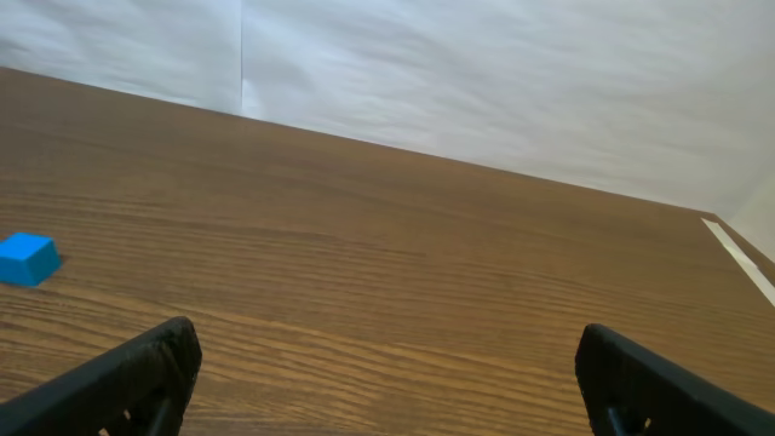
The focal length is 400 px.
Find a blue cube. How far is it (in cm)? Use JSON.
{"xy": [26, 259], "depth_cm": 27.6}
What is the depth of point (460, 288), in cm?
38.1
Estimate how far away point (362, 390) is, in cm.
27.0
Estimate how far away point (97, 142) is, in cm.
47.0
